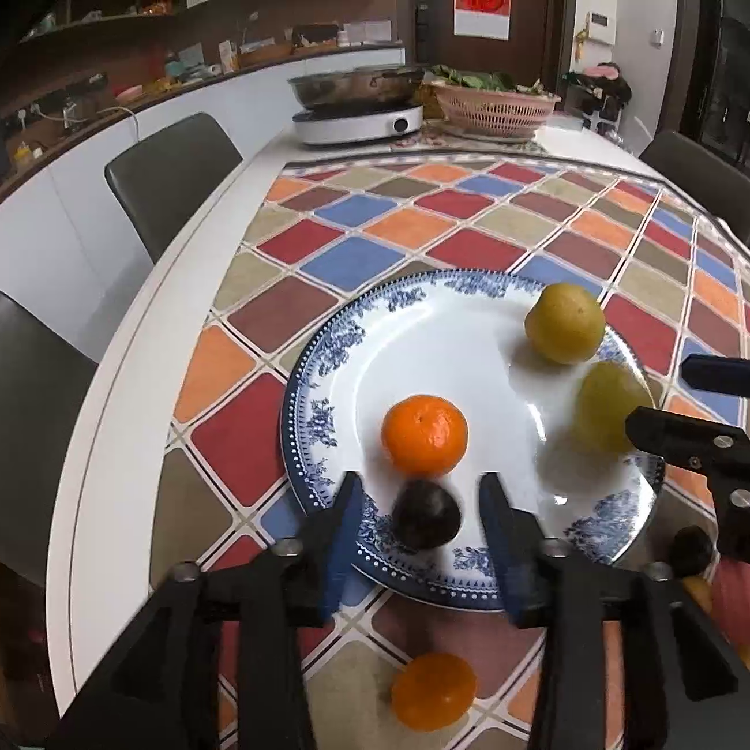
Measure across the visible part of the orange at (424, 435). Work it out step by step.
True span ≈ 3.8 cm
Edges: (381, 435), (467, 435)
Apparent span = 467 - 381 = 86 px
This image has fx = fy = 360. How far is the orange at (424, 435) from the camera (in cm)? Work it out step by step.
Distance = focal length · true span / apparent span = 360 · 3.8 / 86 = 15.9 cm
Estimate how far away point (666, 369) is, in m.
0.214
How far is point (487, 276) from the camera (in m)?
0.246
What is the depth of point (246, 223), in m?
0.340
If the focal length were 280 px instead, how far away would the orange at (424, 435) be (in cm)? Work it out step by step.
Distance = focal length · true span / apparent span = 280 · 3.8 / 86 = 12.4 cm
